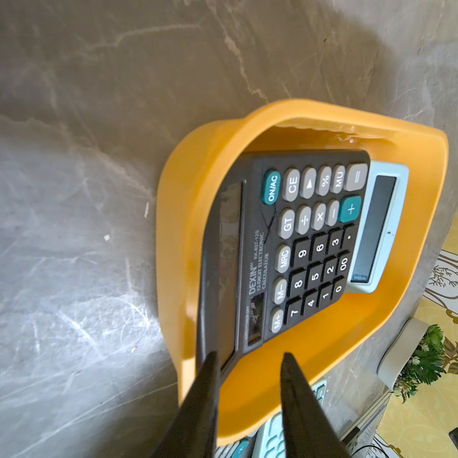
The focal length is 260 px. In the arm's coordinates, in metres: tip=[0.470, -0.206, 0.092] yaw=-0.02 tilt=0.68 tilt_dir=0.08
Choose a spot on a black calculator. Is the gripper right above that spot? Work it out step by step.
Black calculator: at (281, 229)
Going straight down, the gripper lands at: (206, 320)
Gap right in the image ≈ 0.055 m
Gap up in the image ≈ 0.023 m
Image right, in the arm's axes = (cos(yaw), sin(yaw)) = (cos(-0.02), sin(-0.02)) = (1.000, -0.020)
Image up, in the arm's axes = (-sin(yaw), cos(yaw)) = (0.020, 1.000)
Move = gap right · image right + gap up · image up = 0.055 · (1.000, -0.020) + 0.023 · (0.020, 1.000) = (0.055, 0.022) m
Goal = tip + move = (0.470, -0.206) + (0.055, 0.022) = (0.525, -0.184) m
Length of the move = √(0.055² + 0.022²) = 0.059 m
Lined up (within 0.02 m)? 0.059 ≥ 0.02, so no
